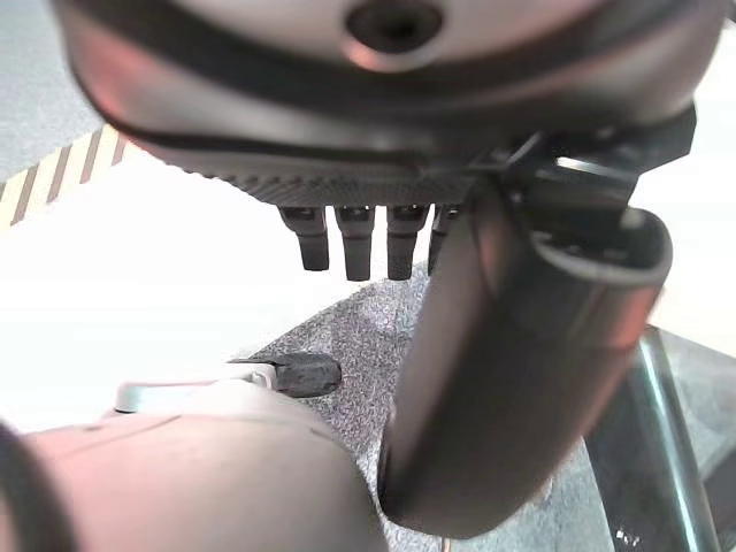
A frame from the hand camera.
Along the camera's viewing axis, the spot at pixel (393, 175) is 7 cm out.
Straight-line distance, the spot at pixel (186, 401) to the spot at pixel (473, 146): 14 cm.
Going straight from the spot at pixel (375, 135) to the spot at pixel (238, 160) covers 3 cm.
distance from the spot at pixel (473, 342) to the spot at pixel (393, 175) is roughly 4 cm
The spot at pixel (375, 135) sits 6 cm from the camera.
In camera coordinates, the spot at pixel (186, 401) has a depth of 14 cm.
